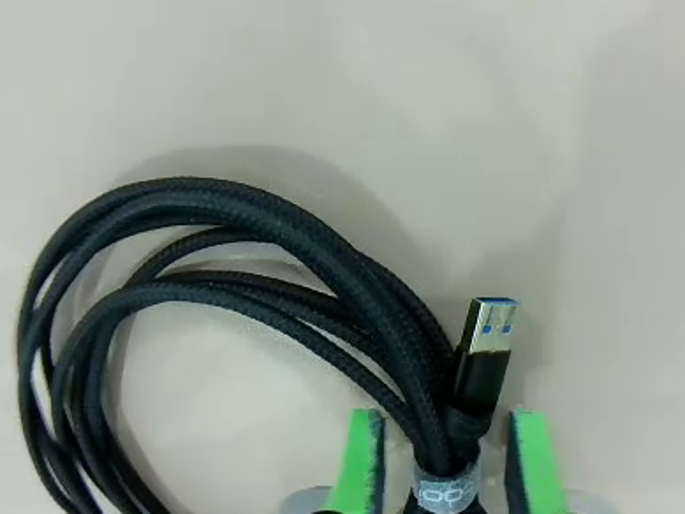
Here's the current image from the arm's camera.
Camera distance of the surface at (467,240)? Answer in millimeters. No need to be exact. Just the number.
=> 143
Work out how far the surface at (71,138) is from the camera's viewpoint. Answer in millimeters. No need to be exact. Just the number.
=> 162
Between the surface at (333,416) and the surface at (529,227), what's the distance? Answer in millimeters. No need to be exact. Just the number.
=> 71
